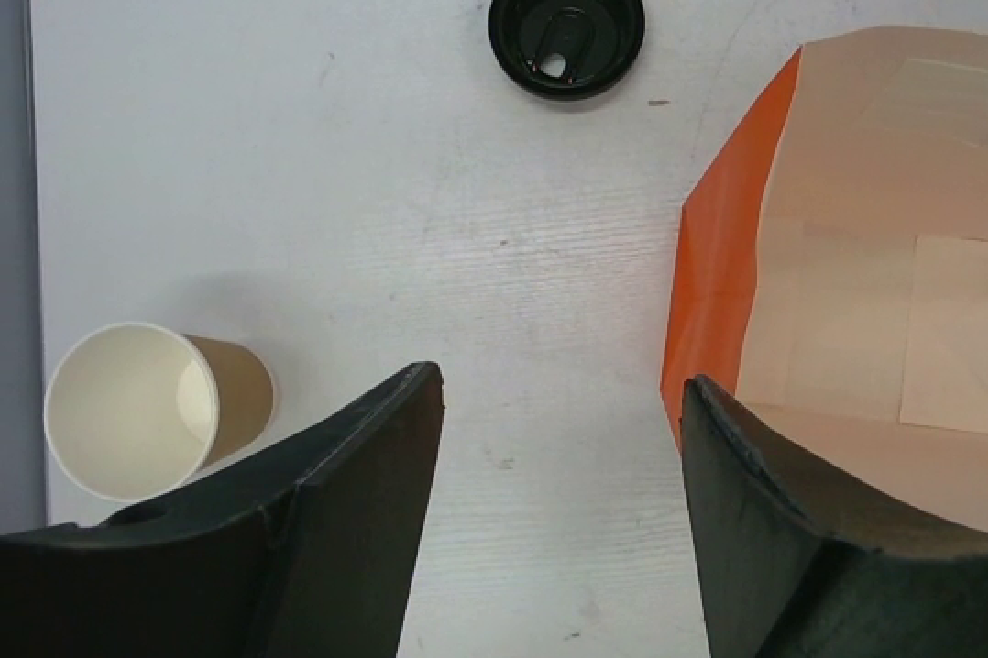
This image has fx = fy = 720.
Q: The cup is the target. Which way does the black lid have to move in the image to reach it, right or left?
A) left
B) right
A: A
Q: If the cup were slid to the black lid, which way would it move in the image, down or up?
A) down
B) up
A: B
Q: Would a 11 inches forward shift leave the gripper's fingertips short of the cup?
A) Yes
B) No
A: B
